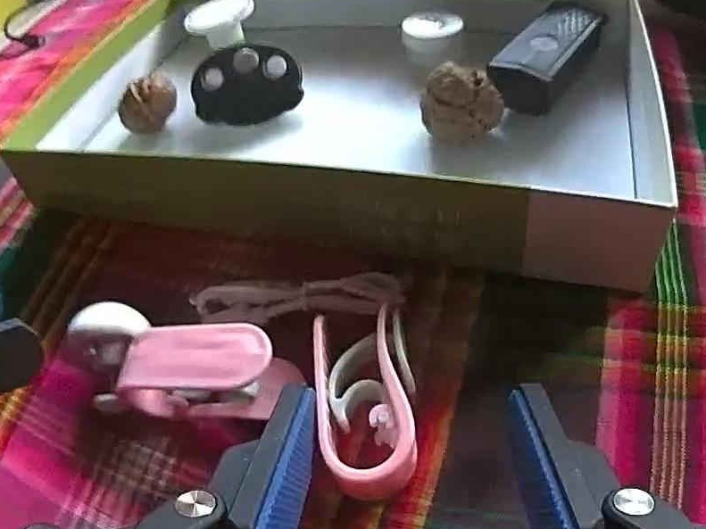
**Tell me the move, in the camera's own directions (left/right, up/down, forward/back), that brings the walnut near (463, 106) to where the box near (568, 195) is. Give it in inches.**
Right: 0.8 in; down: 1.4 in; back: 2.0 in.

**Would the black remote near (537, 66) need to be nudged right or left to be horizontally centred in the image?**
Left.

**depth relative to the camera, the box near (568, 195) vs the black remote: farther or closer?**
Closer.

